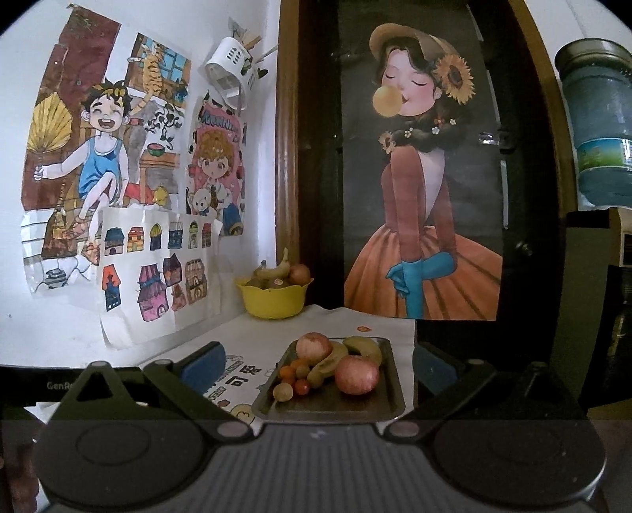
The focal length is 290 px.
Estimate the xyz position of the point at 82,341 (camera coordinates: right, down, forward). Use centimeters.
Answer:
(-39.3, 11.5, 36.2)

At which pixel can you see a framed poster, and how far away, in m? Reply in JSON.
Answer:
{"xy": [419, 178], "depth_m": 0.960}

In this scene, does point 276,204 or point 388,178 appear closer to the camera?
point 276,204

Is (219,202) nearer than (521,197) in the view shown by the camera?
Yes

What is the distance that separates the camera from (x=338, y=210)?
1.071 m

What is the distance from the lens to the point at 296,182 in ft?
2.881

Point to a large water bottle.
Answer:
(600,126)

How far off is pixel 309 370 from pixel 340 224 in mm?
719

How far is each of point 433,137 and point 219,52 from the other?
2.503 feet

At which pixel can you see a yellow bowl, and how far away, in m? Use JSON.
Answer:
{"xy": [273, 304], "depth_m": 0.750}

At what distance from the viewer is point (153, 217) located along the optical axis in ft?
1.677

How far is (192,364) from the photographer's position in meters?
0.093

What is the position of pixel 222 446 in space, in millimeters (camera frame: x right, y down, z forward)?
(-19, 34, 48)

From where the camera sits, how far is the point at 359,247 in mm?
1068

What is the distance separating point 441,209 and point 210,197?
2.480ft

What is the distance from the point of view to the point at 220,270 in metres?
0.753

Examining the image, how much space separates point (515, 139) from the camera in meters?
0.817

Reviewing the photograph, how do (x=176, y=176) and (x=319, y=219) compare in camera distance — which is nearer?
(x=176, y=176)

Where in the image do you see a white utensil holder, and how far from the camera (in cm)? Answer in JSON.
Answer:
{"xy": [233, 75], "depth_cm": 60.9}

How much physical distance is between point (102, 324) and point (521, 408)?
0.551m

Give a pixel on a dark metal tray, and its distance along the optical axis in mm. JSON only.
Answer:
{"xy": [389, 399], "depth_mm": 382}

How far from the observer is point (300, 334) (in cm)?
68.2
